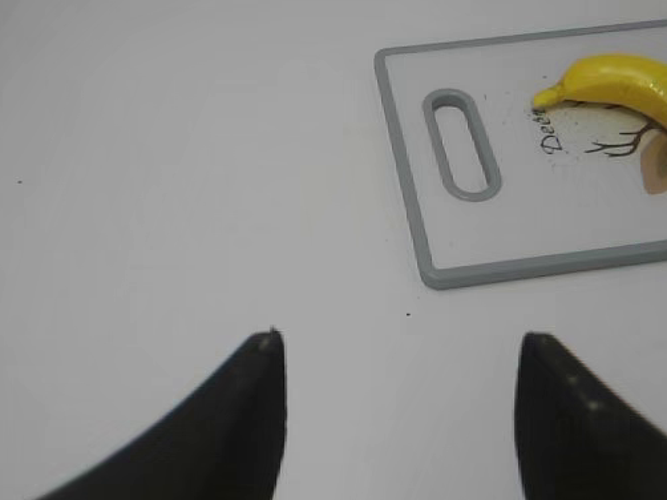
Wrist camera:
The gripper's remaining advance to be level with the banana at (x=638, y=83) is 0.360 m.
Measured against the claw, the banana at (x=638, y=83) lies right.
